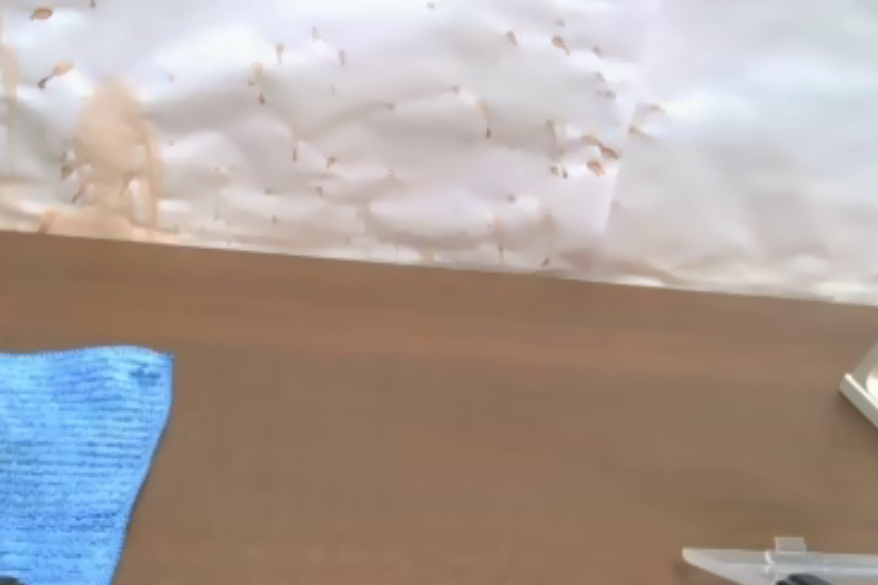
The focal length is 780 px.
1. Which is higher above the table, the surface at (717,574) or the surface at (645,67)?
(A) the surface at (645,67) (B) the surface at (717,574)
(A)
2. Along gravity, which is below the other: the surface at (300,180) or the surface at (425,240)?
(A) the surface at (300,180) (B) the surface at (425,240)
(B)
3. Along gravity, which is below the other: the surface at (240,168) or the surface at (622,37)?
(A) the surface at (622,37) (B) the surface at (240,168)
(B)
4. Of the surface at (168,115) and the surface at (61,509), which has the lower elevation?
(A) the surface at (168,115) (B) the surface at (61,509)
(B)
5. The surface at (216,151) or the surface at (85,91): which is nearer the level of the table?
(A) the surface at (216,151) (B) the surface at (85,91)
(A)
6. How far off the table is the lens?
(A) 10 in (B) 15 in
(A)
